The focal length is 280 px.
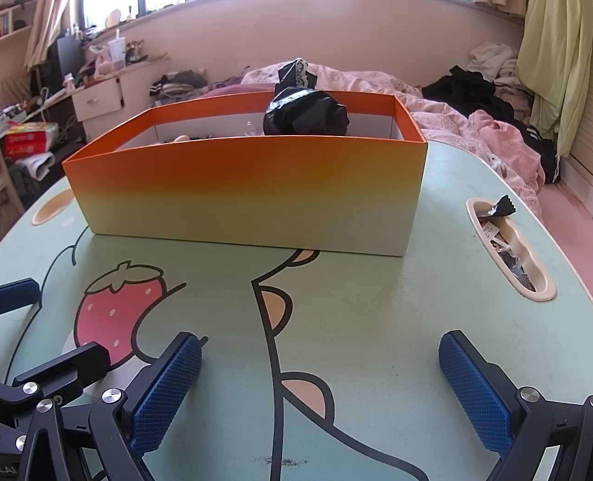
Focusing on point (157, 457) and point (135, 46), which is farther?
point (135, 46)

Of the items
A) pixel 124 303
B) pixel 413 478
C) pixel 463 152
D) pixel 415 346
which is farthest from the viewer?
pixel 463 152

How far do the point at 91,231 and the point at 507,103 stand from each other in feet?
4.120

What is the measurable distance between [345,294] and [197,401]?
8.5cm

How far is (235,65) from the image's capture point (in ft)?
4.044

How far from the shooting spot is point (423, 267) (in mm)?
145

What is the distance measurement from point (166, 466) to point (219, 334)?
66 millimetres

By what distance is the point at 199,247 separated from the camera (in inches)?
6.71

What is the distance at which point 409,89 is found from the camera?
789 mm

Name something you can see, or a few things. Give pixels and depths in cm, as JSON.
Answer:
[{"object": "mint-green printed tabletop", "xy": [366, 308], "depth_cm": 12.8}, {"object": "orange-to-cream cardboard box", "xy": [246, 188], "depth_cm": 13.9}]

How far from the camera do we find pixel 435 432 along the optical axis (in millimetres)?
78

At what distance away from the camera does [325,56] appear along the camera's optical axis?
44.60 inches

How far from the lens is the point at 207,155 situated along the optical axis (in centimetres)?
13.0

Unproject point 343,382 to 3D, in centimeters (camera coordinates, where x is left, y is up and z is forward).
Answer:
(-1.8, -5.6, 10.1)

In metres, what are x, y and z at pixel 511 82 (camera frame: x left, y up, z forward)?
(-0.880, 0.689, 0.797)

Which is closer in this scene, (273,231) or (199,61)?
(273,231)

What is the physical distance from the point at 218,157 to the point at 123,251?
0.347 ft

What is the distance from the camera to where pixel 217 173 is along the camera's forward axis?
0.136m
